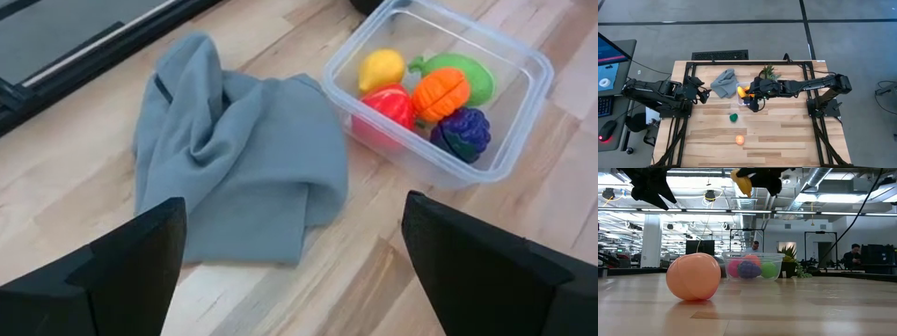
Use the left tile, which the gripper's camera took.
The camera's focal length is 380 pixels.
In the direction the gripper is pointing, how far off is the tupperware at 522,108? No need to be exact.
23 cm
Find the left/right offset of the tupperware at 522,108 relative to the tips of the gripper. No need to be exact.
Right: 23 cm
